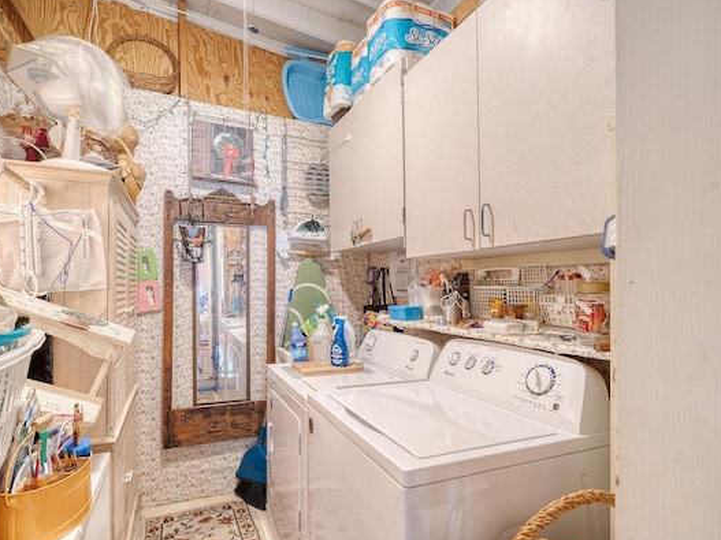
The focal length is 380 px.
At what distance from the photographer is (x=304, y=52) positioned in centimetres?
275

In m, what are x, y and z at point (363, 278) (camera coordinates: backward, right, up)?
(-2.97, 0.01, -0.07)

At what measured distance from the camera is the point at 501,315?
1.76 metres

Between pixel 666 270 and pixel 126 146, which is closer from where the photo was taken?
pixel 666 270

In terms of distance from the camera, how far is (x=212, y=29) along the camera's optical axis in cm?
255

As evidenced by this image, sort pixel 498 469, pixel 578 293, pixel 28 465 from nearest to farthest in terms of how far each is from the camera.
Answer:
pixel 28 465 → pixel 498 469 → pixel 578 293

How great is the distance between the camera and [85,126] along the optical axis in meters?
1.49

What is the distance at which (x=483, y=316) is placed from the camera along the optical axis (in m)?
1.97

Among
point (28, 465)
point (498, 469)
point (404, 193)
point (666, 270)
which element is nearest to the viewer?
point (666, 270)

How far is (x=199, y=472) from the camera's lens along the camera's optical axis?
2.43 meters

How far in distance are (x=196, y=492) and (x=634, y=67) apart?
2.93m

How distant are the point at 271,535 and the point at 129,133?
2343 millimetres

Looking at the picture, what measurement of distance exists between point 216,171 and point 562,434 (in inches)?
92.5

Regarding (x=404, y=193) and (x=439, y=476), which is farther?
(x=404, y=193)

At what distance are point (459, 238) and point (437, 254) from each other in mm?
181

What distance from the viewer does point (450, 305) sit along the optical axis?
1880 millimetres

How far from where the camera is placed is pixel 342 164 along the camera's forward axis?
2.52m

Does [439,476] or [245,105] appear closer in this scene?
[439,476]

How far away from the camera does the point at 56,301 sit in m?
1.24

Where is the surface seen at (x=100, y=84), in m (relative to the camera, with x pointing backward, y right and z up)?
(-1.44, -1.00, 0.72)

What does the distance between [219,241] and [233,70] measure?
1.19 m

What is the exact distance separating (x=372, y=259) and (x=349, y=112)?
3.52 ft

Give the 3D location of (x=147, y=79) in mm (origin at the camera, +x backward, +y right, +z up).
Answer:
(-2354, -1341, 1190)
